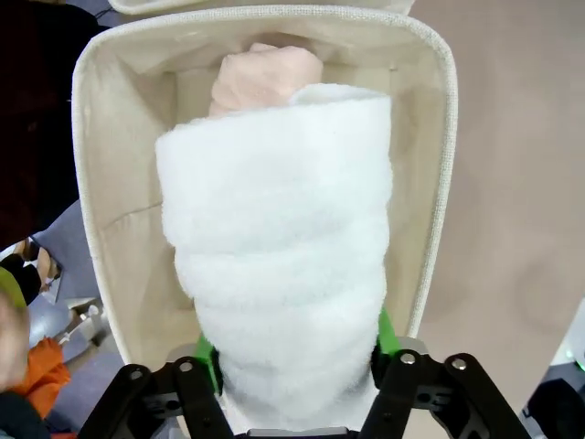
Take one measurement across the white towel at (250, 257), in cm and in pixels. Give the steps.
Real span ~ 6.4 cm
Endpoints: (174, 259), (384, 254)
Span in pixels = sqrt((384 - 174)**2 + (259 - 254)**2) = 210 px
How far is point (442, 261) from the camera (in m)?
0.32
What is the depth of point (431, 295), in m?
0.34
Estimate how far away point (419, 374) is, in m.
0.09
